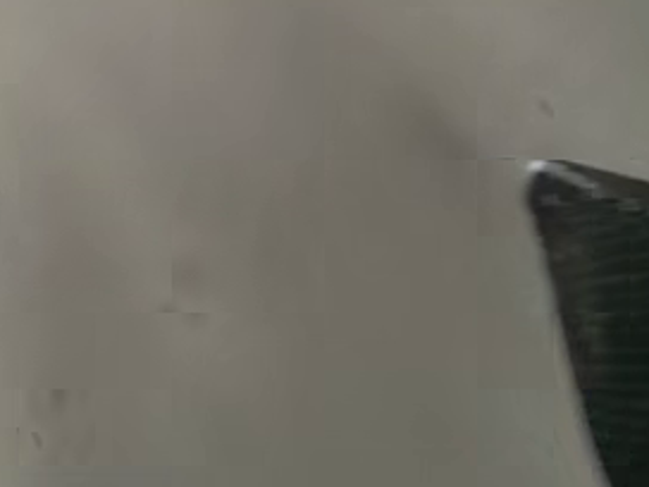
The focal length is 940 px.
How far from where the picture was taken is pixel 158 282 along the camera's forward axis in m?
0.15

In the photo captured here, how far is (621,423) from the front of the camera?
8.9cm

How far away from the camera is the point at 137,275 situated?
14.9 cm

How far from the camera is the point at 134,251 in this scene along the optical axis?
150 mm

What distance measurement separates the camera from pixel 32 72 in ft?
0.50

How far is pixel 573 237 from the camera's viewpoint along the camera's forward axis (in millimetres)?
97

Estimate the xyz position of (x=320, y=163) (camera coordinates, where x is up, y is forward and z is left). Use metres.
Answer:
(0.014, 0.164, 0.001)

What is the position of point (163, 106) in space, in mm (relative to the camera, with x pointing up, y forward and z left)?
(24, 158, 28)

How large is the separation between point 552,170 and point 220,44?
0.261ft

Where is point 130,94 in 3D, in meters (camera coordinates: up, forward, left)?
(0.026, 0.157, 0.033)

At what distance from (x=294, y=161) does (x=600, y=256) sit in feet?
0.26

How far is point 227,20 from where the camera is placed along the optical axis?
0.544 ft

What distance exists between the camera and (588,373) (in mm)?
96

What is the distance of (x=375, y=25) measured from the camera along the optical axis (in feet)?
0.57
